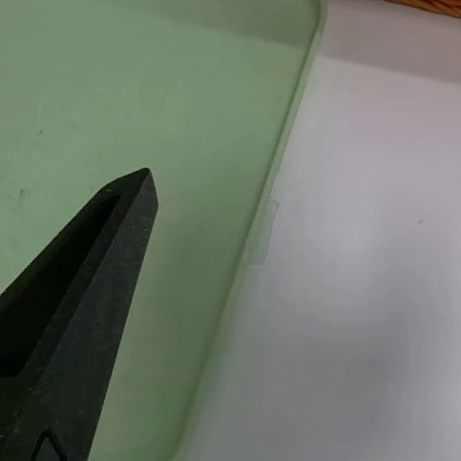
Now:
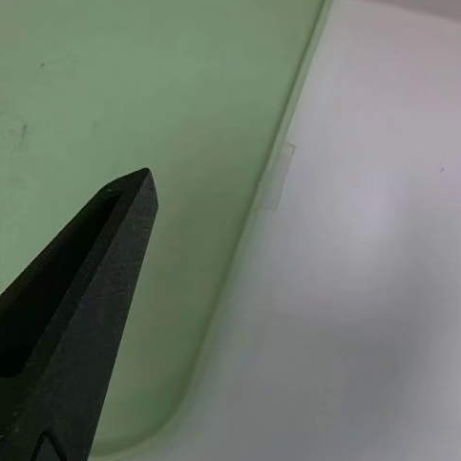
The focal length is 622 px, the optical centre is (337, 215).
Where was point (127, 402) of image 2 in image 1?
[123, 455]
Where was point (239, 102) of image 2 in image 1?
[226, 162]
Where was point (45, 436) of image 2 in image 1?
on the gripper
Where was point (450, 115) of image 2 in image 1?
[426, 169]
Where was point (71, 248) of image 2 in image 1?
on the gripper
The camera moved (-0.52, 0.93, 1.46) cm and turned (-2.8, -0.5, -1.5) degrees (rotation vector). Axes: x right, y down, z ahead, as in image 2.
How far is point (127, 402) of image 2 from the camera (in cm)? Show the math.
Same point in image 1: (123, 455)
Lens distortion: small
Corrected for the turn = (123, 455) rotated by (2.8, 0.5, 1.5) degrees = (127, 415)
Shift in y = 415 - 402 = 13 px
Pixels from centre = 415 - 215 = 200 px
Depth = (focal length * move down - pixels from centre * move ahead) / shift = (622 * 0.93 - 200 * 1.46) / 13 = (578.46 - 292) / 13 = 286.46 / 13 = 22.0 cm
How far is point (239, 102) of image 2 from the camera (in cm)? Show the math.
Same point in image 1: (226, 162)
Lens distortion: small
Corrected for the turn = (226, 162) rotated by (2.8, 0.5, 1.5) degrees = (233, 129)
Shift in y = 129 - 102 = 27 px
Pixels from centre = 129 - 215 = -86 px
Depth = (focal length * move down - pixels from centre * move ahead) / shift = (622 * 0.93 - (-86) * 1.46) / 27 = (578.46 - (-125.56)) / 27 = 704.02 / 27 = 26.1 cm
